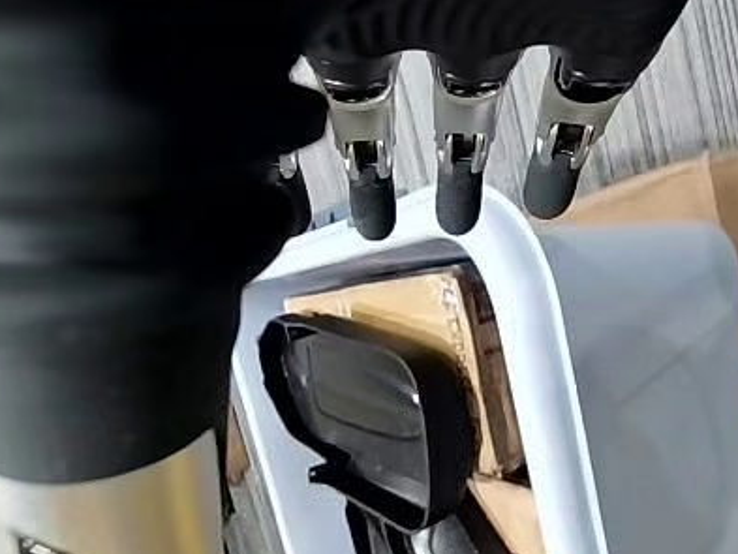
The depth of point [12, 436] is 6 cm.
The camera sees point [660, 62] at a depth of 58 cm.
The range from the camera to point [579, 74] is 11 cm.
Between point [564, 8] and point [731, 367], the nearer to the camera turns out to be point [564, 8].
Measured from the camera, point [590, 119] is 13 cm away.
